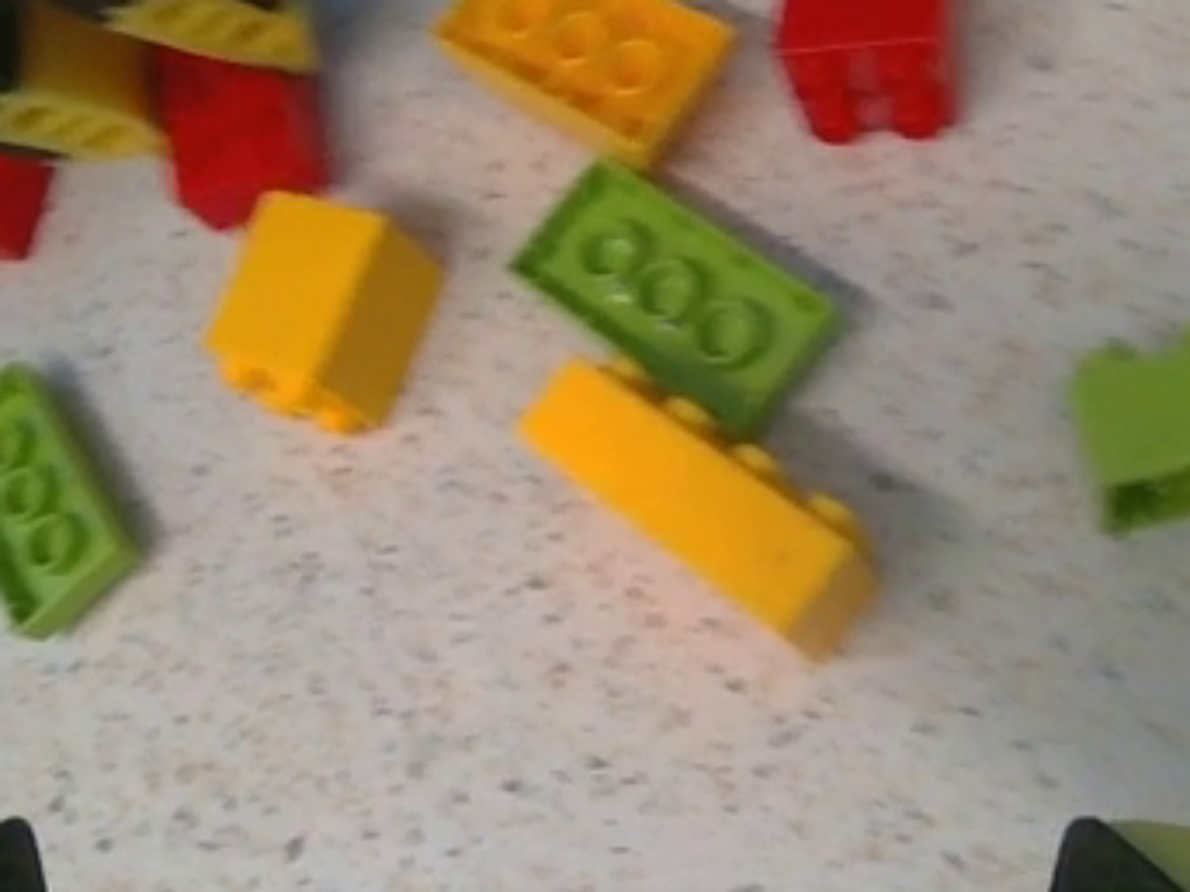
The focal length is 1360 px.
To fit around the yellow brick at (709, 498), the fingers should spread 22 millimeters.
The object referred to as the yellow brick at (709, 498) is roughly 67 millimeters long.
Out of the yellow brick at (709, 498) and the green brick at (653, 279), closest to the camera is the yellow brick.
